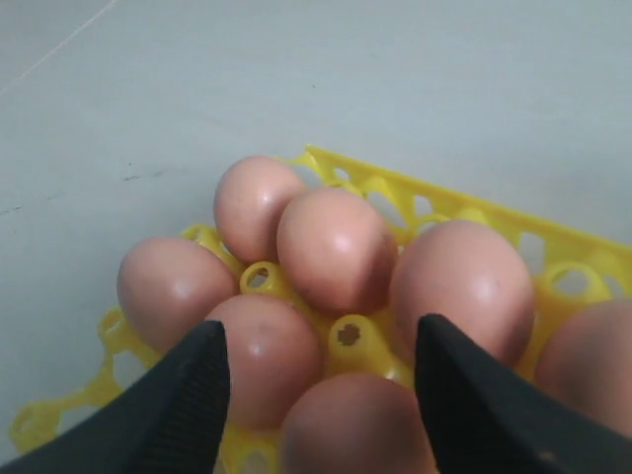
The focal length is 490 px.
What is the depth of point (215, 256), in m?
0.194
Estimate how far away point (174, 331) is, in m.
0.174
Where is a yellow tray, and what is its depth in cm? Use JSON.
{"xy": [444, 202], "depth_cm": 19.5}
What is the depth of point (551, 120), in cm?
24.5
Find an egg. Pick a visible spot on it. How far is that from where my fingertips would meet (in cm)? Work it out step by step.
Where the fingertips would meet: pixel (320, 354), depth ≈ 12.0 cm
Egg: pixel (351, 426), depth ≈ 11.4 cm
Ahead = object depth - fingertip depth = 11.4 - 12.0 = -0.6 cm
Right of the fingertips ≈ 0.7 cm
Down from the fingertips ≈ 1.5 cm
Straight-line distance = √(ahead² + right² + down²) = √((-0.6)² + 0.7² + 1.5²) = 1.8 cm
